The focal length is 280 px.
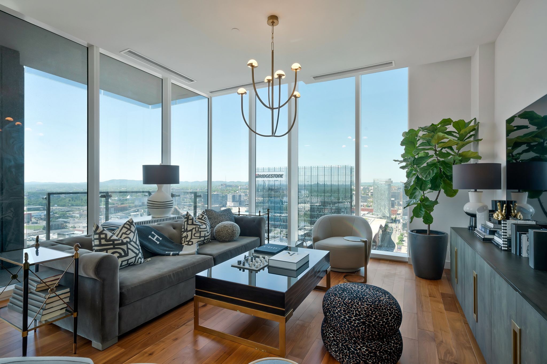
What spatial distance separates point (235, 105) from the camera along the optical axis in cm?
562

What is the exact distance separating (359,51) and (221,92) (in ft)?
9.07

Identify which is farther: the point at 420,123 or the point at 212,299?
the point at 420,123

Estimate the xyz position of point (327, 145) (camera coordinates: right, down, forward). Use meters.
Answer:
(0.95, -0.65, 4.86)

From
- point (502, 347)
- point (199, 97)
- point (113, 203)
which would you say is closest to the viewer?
point (502, 347)

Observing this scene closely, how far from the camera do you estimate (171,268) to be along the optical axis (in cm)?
253

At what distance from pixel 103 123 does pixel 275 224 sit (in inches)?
127

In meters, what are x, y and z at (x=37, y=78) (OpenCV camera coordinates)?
(-2.55, -1.13, 2.97)

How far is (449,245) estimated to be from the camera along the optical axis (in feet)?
11.1

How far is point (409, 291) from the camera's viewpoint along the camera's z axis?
3074 millimetres

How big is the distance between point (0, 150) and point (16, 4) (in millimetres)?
1401

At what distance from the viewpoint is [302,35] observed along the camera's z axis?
10.2 ft

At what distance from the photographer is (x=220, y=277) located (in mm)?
2188

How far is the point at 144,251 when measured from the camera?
287cm

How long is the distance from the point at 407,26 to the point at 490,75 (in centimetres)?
131

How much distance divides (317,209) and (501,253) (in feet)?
10.1

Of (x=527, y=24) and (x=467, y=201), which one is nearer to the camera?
(x=527, y=24)

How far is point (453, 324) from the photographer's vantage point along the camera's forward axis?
93.1 inches

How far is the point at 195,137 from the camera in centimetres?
520

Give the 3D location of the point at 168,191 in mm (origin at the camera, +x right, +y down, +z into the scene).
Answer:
(-1728, 153, 4512)

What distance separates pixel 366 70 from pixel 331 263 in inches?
112

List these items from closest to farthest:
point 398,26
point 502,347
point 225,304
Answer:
point 502,347 → point 225,304 → point 398,26
